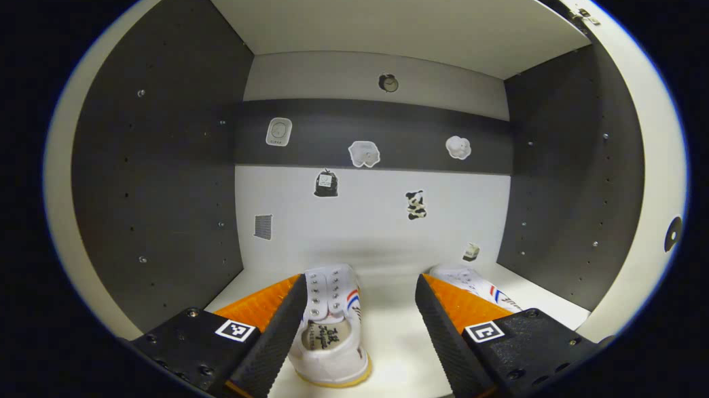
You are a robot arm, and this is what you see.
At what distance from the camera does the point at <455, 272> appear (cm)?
29.3 cm.
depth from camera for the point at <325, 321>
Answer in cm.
20.6 cm.
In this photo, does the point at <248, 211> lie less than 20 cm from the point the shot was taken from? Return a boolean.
False
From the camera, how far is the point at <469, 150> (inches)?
12.4 in.
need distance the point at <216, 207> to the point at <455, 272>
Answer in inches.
14.6 in.
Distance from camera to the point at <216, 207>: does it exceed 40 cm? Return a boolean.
False
